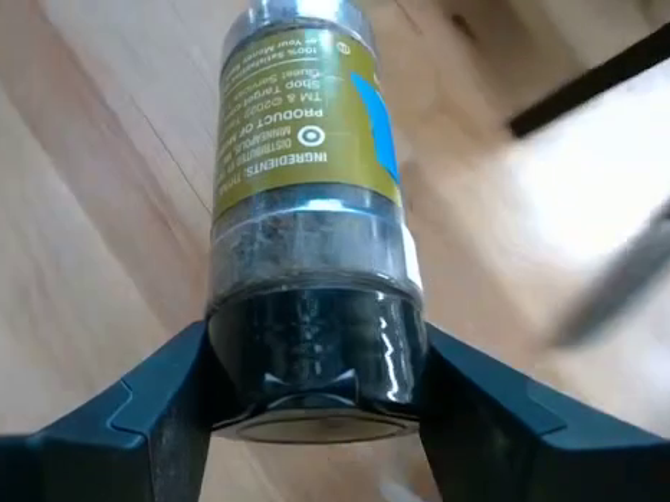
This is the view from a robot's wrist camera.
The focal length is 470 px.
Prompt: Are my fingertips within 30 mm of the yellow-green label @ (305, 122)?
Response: No.

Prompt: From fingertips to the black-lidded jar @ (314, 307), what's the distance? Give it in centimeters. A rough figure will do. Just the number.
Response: 3

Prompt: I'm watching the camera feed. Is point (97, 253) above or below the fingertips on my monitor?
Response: Above.

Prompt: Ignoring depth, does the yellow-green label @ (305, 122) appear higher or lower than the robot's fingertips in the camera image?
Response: Higher.

